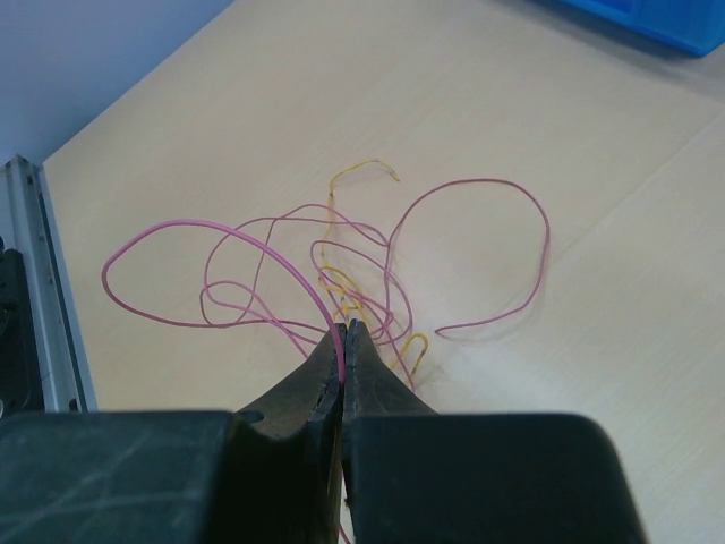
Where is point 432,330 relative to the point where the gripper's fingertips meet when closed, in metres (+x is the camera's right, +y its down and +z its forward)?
(0.039, 0.009, 0.076)

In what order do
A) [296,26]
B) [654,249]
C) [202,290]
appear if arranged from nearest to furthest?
[654,249] < [202,290] < [296,26]

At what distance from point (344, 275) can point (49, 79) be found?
492mm

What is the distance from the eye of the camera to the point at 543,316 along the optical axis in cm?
20.7

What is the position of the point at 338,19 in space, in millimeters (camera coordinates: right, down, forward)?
(-24, -236, 410)

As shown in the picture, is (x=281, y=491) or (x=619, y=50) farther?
(x=619, y=50)

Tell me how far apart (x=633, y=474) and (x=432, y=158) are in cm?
19.7

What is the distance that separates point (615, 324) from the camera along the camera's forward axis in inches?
7.60

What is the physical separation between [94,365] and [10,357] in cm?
8.4

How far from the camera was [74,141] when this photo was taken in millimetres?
505

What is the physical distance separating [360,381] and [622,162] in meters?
0.208

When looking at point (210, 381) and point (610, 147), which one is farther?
point (210, 381)

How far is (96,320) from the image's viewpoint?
33.4cm

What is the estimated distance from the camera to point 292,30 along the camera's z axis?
1.420 ft

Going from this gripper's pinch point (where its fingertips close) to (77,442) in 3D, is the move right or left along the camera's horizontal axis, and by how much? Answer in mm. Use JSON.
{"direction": "left", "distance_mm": 16}

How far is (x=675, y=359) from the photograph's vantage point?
0.178 meters

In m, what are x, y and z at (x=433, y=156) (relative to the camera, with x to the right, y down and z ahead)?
(0.043, -0.074, 0.282)

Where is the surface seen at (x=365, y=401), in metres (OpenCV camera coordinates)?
(0.000, 0.023, 0.081)

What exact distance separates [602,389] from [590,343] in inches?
0.79

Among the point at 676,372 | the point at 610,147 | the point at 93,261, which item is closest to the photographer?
the point at 676,372

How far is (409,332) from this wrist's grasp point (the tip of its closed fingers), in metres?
0.086

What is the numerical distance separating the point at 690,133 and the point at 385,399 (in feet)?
0.766

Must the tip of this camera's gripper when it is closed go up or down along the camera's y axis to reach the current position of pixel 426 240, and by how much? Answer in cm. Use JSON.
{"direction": "up", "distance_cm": 3.9}

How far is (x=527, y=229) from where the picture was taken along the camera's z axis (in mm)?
232

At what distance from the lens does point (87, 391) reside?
30.0 centimetres

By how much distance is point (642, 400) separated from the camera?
17.5 centimetres

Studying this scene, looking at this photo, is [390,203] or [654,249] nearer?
[654,249]
